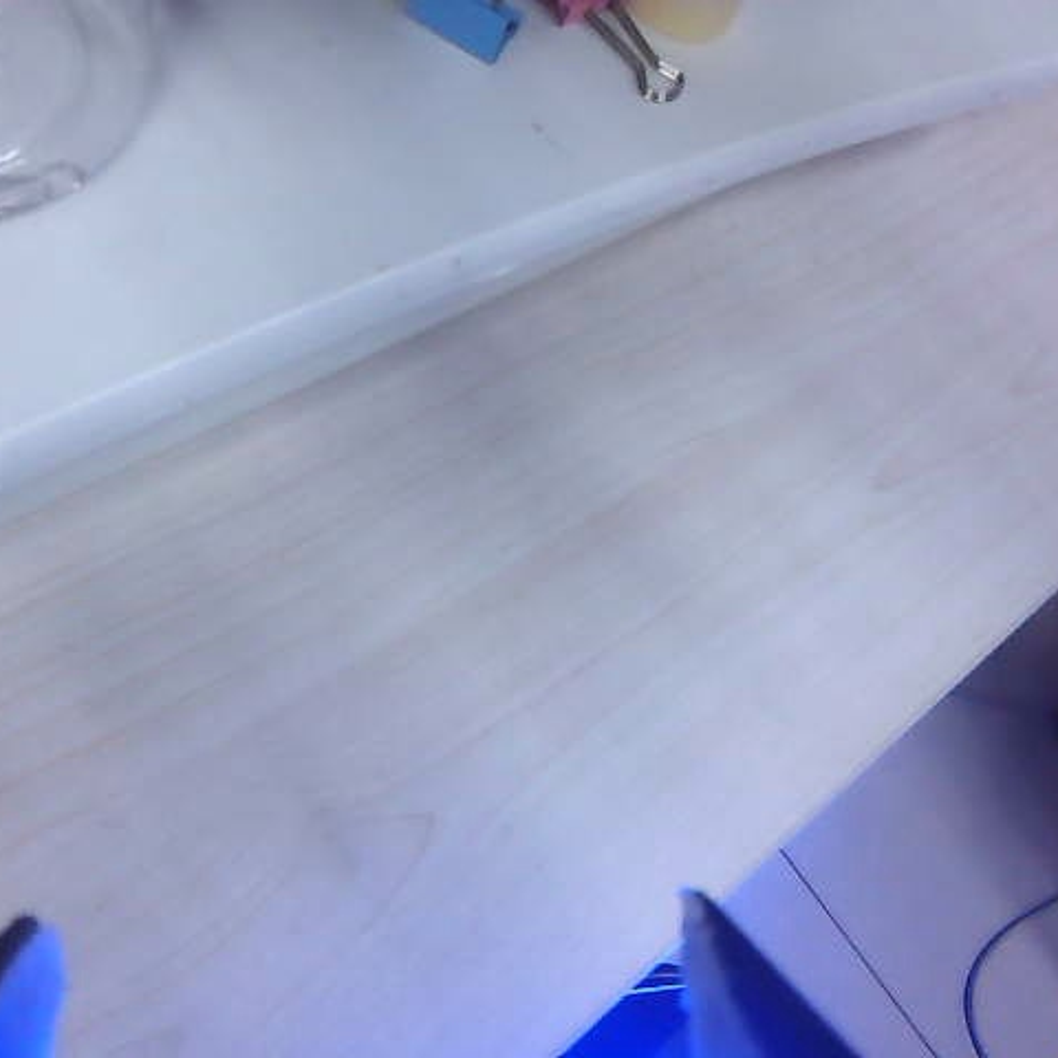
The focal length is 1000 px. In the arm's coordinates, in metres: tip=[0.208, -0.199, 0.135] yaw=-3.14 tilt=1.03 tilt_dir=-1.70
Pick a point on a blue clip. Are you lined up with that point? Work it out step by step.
Blue clip: pixel (479, 42)
Spot straight below the gripper: (269, 1016)
Error right in the picture ≈ 0.021 m
Error up in the picture ≈ 0.218 m
Picture right, in the arm's axes = (cos(yaw), sin(yaw)) = (cos(-3.14), sin(-3.14)) = (-1.000, -0.002)
Picture up, in the arm's axes = (-sin(yaw), cos(yaw)) = (0.002, -1.000)
Move = error right * picture right + error up * picture up = 0.021 * (-1.000, -0.002) + 0.218 * (0.002, -1.000) = (-0.021, -0.218) m
Goal = tip + move = (0.208, -0.199) + (-0.021, -0.218) = (0.187, -0.417) m
Length of the move = sqrt((-0.021)^2 + (-0.218)^2) = 0.219 m
Lined up (within 0.02 m)? 0.219 >= 0.02, so no
